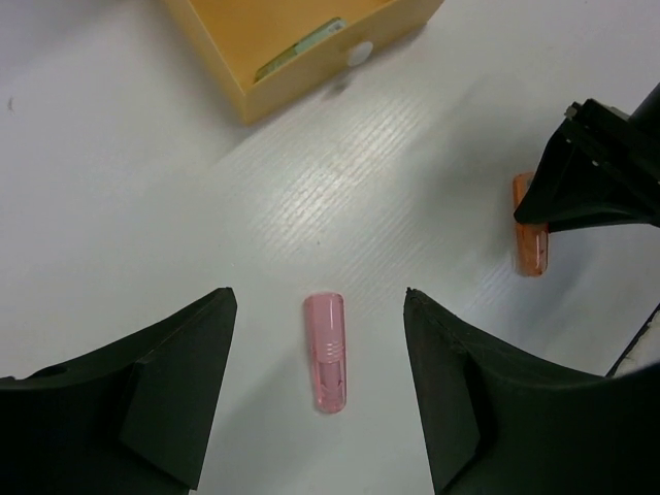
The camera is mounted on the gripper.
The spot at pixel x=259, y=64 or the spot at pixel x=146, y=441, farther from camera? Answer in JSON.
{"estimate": "spot at pixel x=259, y=64"}

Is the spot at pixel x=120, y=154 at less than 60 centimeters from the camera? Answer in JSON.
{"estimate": true}

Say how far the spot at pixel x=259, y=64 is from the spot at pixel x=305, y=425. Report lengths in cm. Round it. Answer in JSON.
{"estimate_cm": 27}

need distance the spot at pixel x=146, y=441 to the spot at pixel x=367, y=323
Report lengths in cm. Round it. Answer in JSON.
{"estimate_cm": 23}

